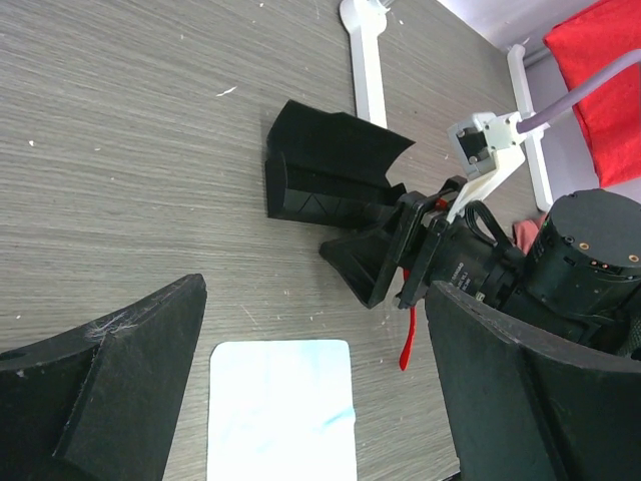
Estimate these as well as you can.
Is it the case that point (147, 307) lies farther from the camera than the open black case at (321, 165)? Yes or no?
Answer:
No.
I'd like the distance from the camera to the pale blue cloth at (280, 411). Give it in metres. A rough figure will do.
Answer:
About 0.31 metres.
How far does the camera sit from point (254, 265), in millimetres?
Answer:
About 323 millimetres.
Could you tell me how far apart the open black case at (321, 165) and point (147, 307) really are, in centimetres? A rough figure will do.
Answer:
About 29 centimetres.
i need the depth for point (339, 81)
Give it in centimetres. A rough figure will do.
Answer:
About 45 centimetres.
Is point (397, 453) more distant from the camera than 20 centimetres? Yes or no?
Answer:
Yes.
